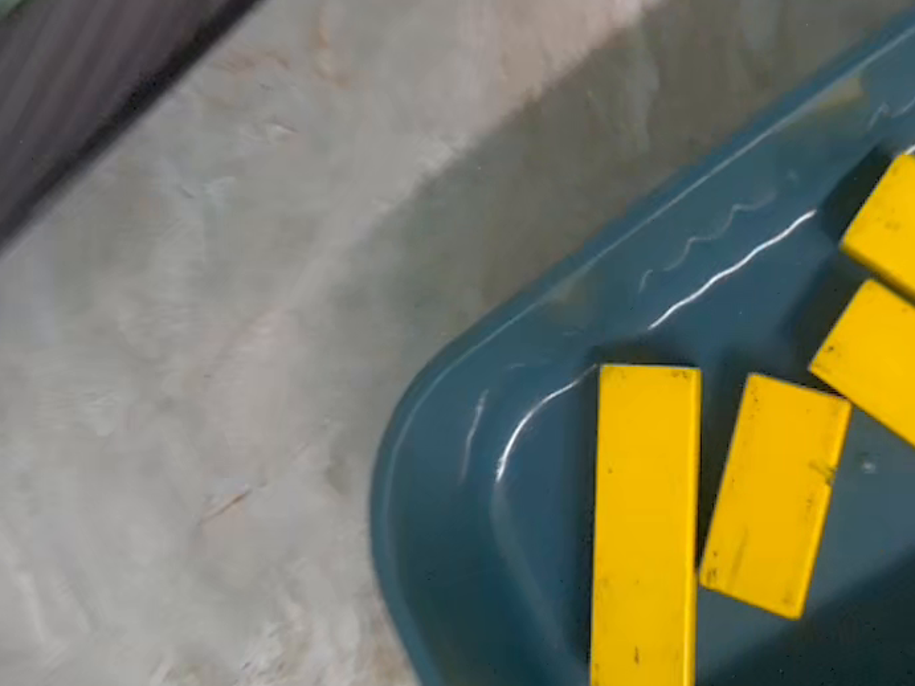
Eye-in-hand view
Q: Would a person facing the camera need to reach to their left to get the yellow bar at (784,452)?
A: Yes.
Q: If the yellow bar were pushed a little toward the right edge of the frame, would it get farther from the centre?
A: Yes.
